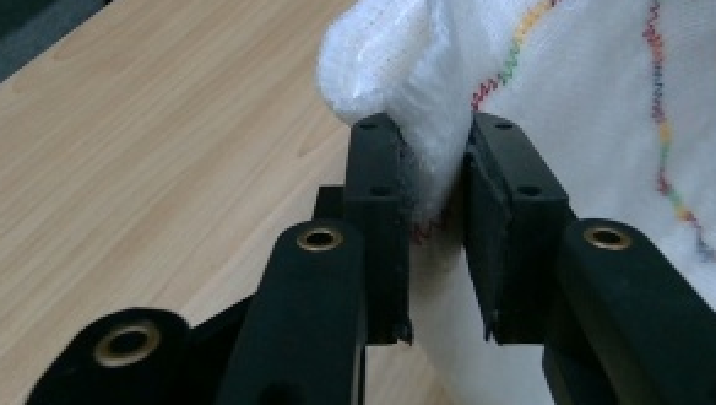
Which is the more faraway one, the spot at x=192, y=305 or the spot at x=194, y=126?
the spot at x=194, y=126

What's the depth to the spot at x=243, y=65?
~28.7 cm

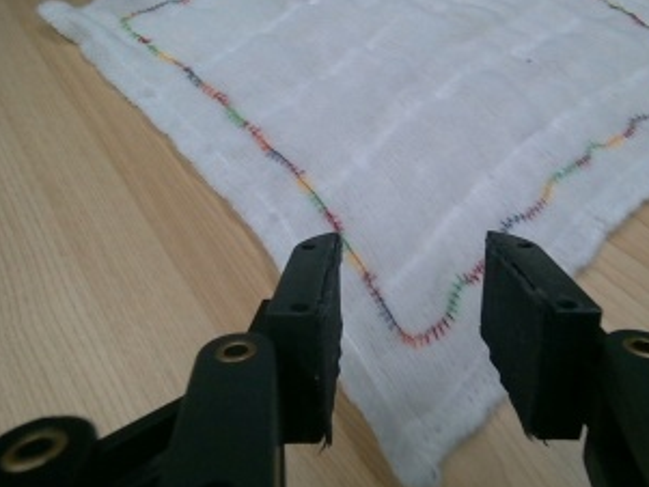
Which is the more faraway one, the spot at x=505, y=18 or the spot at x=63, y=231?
the spot at x=505, y=18

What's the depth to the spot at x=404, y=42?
~23.2 cm

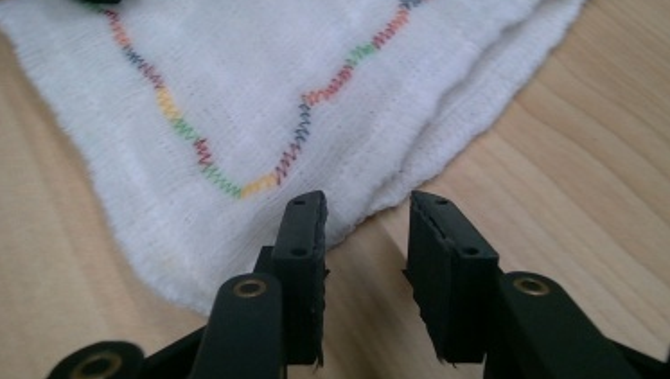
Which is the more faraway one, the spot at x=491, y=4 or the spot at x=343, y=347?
the spot at x=491, y=4

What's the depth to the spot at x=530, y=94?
~14.1 cm

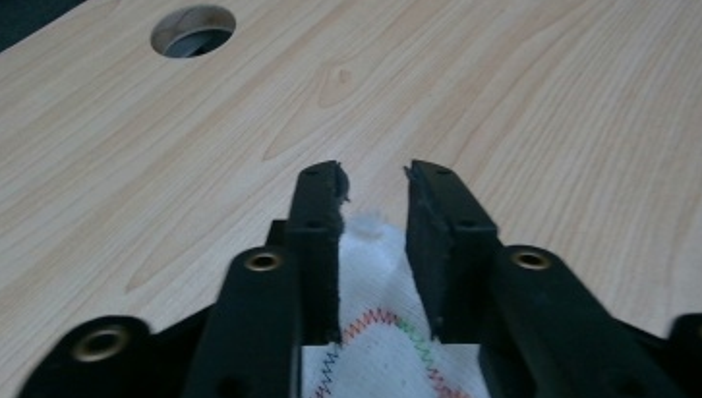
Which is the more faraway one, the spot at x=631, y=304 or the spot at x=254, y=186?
the spot at x=254, y=186

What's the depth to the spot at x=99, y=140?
~20.0 cm

